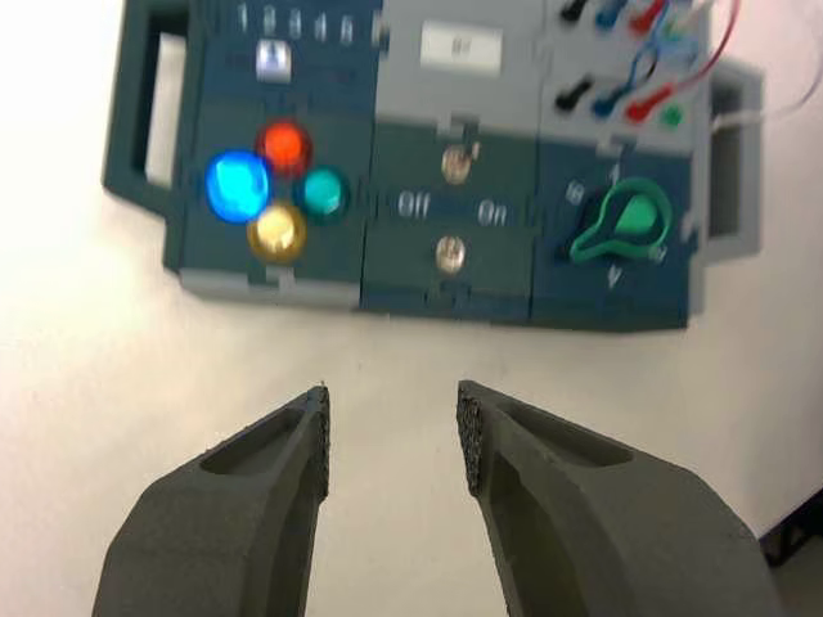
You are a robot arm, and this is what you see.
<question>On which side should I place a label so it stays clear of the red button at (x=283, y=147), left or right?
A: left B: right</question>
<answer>B</answer>
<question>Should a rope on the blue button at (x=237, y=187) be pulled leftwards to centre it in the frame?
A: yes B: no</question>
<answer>B</answer>
